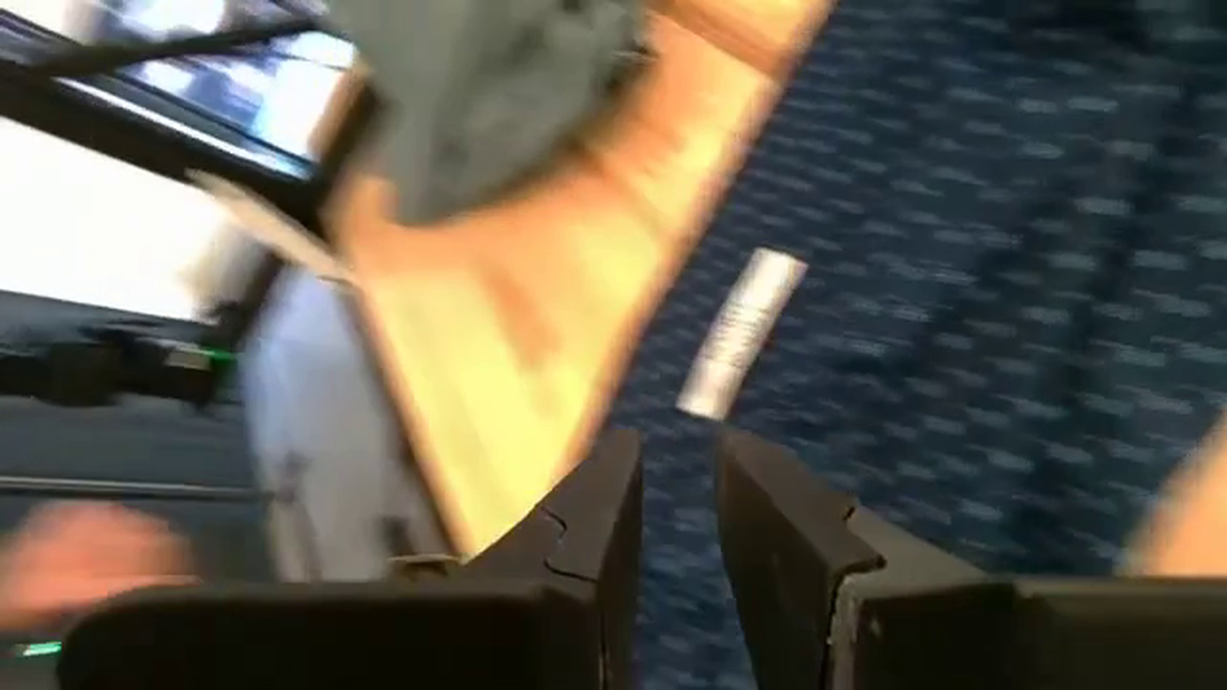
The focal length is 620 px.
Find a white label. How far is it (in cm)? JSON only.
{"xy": [739, 336], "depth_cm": 29.0}
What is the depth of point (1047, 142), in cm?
21.6
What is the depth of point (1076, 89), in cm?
21.4
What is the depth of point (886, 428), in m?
0.23
